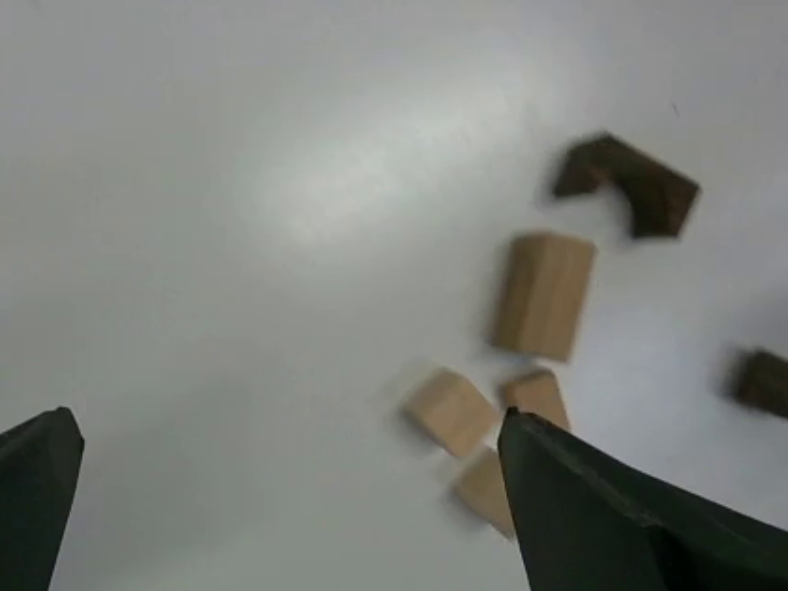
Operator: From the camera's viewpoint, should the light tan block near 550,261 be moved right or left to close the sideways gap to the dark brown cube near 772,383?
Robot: right
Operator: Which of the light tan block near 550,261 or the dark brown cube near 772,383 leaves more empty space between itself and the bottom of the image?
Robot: the light tan block
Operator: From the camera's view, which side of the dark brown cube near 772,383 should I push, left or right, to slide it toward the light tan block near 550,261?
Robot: right
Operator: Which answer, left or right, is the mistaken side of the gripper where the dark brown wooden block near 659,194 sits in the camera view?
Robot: left
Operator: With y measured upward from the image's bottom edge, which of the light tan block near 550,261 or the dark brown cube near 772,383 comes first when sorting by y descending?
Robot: the light tan block
